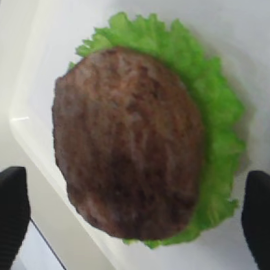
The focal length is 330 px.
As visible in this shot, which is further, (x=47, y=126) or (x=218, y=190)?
(x=47, y=126)

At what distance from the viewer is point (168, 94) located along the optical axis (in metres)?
0.13

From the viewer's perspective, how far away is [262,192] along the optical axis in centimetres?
10.7

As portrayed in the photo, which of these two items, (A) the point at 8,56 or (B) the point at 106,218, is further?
(A) the point at 8,56

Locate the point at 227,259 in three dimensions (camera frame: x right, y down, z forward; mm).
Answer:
(47, 63, 175)

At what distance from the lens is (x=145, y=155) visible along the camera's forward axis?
0.14 meters

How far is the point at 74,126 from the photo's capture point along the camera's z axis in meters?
0.16

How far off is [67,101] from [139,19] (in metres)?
0.05

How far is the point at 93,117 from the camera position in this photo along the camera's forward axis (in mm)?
148

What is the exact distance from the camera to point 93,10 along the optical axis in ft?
0.68

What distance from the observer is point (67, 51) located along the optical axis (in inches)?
9.01

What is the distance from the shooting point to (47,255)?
0.958 feet

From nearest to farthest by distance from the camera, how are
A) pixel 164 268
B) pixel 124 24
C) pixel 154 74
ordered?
1. pixel 154 74
2. pixel 124 24
3. pixel 164 268

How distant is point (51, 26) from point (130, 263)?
6.70 inches

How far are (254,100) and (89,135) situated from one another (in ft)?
0.25

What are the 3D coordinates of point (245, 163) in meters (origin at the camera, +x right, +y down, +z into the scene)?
(0.052, 0.013, 0.158)

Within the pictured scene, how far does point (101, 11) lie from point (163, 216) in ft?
0.42
